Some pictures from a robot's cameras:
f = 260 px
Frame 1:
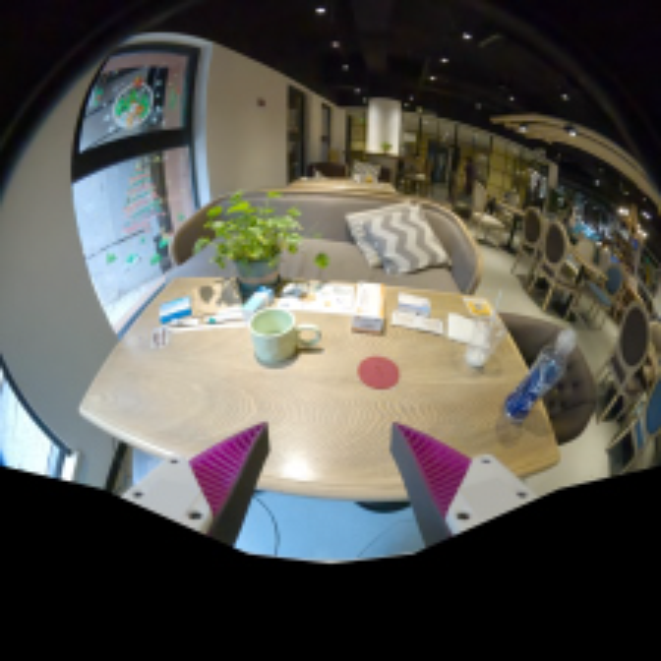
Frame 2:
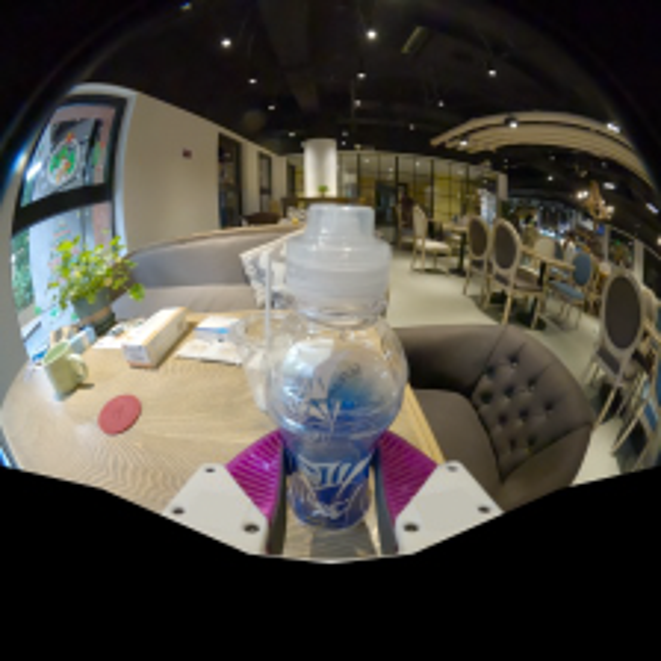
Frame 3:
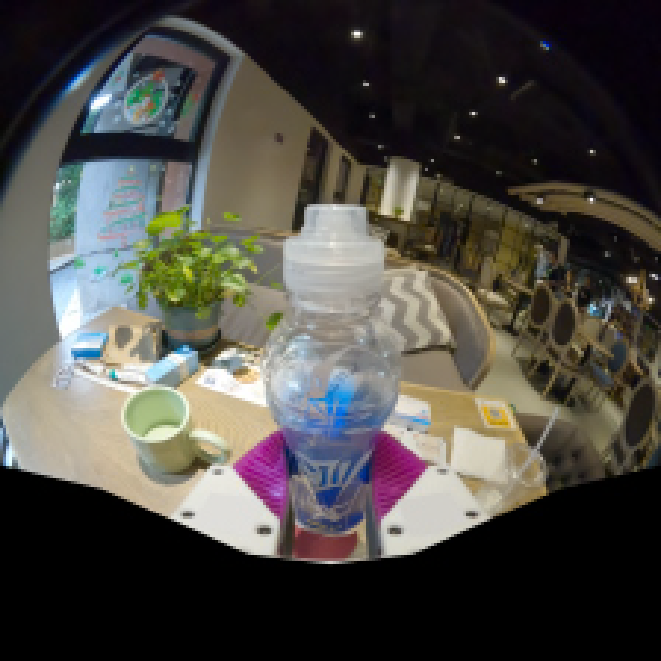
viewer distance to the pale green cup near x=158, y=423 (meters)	0.30
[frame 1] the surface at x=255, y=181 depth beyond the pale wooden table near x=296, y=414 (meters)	1.92
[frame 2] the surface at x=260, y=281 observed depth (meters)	1.30
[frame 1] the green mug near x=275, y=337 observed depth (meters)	0.51
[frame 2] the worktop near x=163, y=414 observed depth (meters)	0.29
